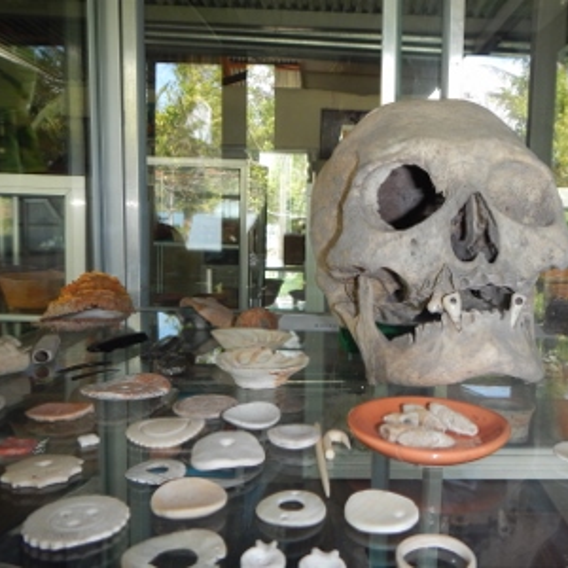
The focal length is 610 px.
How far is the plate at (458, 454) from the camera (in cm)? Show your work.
Edge pixels: (347, 424), (508, 438)
True size ~ 6.8 cm
Size in pixels = sqrt((508 - 347)**2 + (438 - 424)**2) = 162 px
Distance from the camera = focal length * true size / size in pixels = 610 * 6.8 / 162 = 25.6 cm
